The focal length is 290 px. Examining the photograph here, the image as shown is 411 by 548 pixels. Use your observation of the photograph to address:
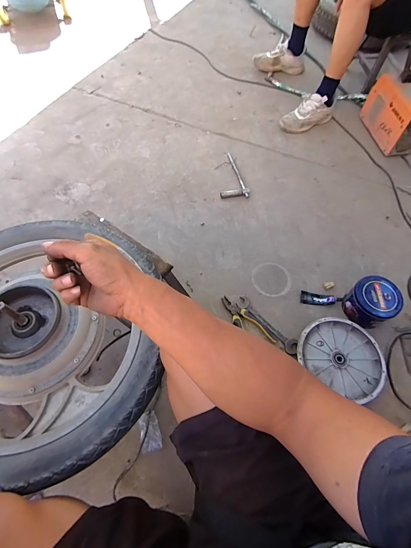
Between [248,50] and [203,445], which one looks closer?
[203,445]

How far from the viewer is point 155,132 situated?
45.33 inches

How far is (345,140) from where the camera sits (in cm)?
113.3

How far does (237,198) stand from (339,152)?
0.458 metres

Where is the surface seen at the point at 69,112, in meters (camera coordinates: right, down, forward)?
(-0.556, -0.659, 1.183)

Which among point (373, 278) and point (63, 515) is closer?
point (63, 515)

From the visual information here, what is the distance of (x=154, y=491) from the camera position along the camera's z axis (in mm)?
612

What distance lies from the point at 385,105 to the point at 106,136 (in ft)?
3.395

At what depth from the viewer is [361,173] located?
1062mm

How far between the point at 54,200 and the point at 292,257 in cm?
80.9

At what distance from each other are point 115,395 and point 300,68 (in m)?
1.512

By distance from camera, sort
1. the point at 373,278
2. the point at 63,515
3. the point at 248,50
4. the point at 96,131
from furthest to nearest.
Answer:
the point at 248,50
the point at 96,131
the point at 373,278
the point at 63,515

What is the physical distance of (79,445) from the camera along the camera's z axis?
389 mm

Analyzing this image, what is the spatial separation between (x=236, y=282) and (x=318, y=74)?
3.719ft

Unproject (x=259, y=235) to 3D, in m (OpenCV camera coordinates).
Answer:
(0.177, -0.128, 0.953)

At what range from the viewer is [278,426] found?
1.125 feet

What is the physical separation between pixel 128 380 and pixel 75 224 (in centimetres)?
32.2

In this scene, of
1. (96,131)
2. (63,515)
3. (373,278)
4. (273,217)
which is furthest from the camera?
(96,131)

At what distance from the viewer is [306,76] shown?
4.396 feet

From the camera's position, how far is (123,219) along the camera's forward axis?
0.955 meters

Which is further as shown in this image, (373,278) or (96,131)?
(96,131)

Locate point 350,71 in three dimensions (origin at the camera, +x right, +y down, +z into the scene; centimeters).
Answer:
(63.5, -88.6, 126.5)

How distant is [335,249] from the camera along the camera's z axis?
0.923m
